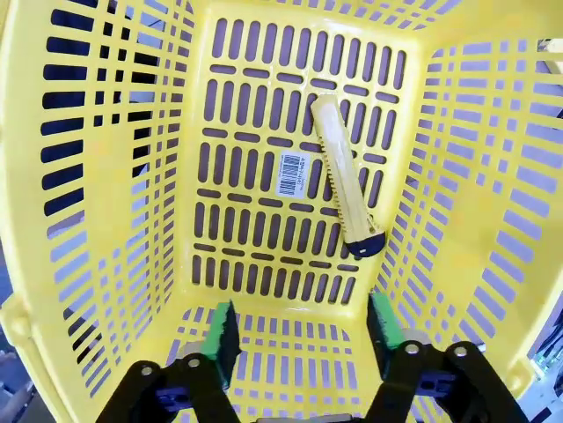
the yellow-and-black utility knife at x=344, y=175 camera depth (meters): 0.256
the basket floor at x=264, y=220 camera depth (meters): 0.285
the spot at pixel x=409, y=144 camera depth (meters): 0.253
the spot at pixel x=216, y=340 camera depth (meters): 0.112
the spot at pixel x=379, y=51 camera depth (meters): 0.233
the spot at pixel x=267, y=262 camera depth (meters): 0.299
